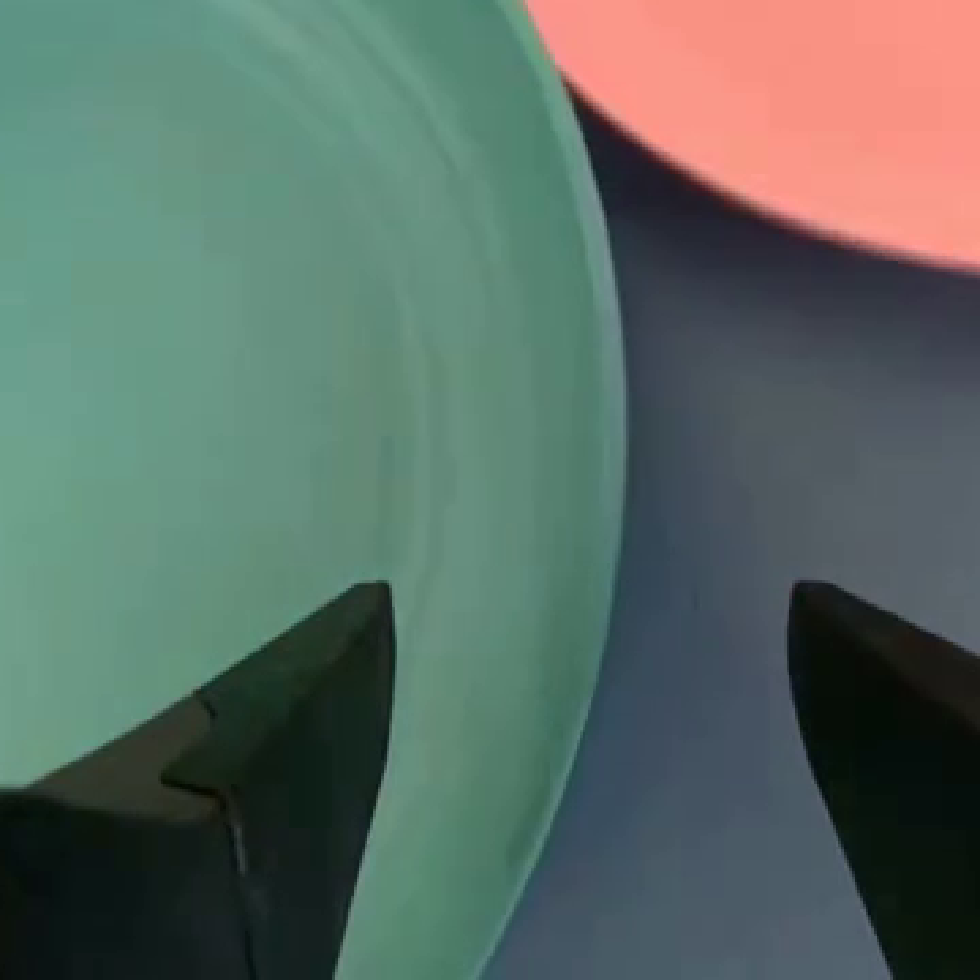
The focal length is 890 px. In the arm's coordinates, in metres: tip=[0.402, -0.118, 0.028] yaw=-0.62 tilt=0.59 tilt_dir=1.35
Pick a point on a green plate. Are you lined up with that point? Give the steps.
Green plate: pixel (44, 382)
Where the gripper would land: (617, 642)
Error right in the picture ≈ -0.095 m
Error up in the picture ≈ 0.044 m
Picture right, in the arm's axes = (cos(yaw), sin(yaw)) = (cos(-0.62), sin(-0.62)) = (0.814, -0.581)
Picture up, in the arm's axes = (-sin(yaw), cos(yaw)) = (0.581, 0.814)
Move = error right × picture right + error up × picture up = -0.095 × (0.814, -0.581) + 0.044 × (0.581, 0.814) = (-0.052, 0.091) m
Target = tip + move = (0.402, -0.118) + (-0.052, 0.091) = (0.350, -0.027) m
Distance to move = √((-0.052)² + 0.091²) = 0.105 m
Lined up (within 0.02 m)? 0.105 ≥ 0.02, so no
